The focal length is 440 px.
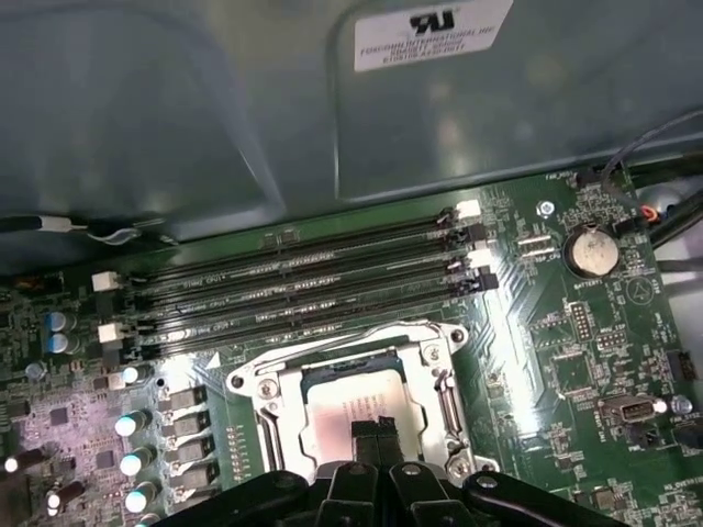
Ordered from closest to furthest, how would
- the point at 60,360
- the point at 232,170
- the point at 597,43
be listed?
the point at 597,43 < the point at 232,170 < the point at 60,360

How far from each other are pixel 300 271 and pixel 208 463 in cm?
8.6

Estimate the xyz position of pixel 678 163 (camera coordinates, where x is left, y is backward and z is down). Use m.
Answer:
(-0.164, -0.215, -0.052)

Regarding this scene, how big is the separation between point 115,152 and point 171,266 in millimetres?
84

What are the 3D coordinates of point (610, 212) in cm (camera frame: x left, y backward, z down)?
(-11.8, -19.5, -2.5)

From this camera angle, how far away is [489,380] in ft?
0.60

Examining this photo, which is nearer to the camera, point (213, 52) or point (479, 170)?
point (213, 52)

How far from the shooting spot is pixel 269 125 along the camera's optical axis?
11.0 cm

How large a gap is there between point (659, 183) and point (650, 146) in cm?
3.2

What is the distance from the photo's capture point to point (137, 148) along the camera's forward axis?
0.11 m

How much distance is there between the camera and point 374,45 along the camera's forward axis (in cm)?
8.6

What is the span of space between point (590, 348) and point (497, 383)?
0.144ft

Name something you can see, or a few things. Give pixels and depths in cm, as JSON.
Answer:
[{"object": "coin battery", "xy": [592, 249], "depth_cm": 18.6}, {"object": "metal-framed socket", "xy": [254, 388], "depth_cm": 17.8}, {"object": "cpu", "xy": [332, 407], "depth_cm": 17.3}]

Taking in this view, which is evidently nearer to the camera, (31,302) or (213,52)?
(213,52)

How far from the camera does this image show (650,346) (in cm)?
18.7

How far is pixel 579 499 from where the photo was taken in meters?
0.18

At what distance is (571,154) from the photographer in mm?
185

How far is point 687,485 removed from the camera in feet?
0.59
